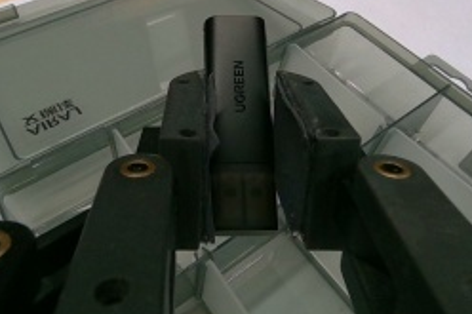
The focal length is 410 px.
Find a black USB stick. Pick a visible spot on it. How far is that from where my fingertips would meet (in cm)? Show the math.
Where the fingertips would meet: at (248, 134), depth ≈ 11.4 cm
Black USB stick: at (242, 181), depth ≈ 9.3 cm
Forward = object depth - fingertip depth = 9.3 - 11.4 = -2.1 cm
Right of the fingertips ≈ -0.3 cm
Down from the fingertips ≈ 0.9 cm
Total distance = √(forward² + right² + down²) = √((-2.1)² + (-0.3)² + 0.9²) = 2.3 cm
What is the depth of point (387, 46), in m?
0.214
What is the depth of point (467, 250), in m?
0.054
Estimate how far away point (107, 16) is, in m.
0.268
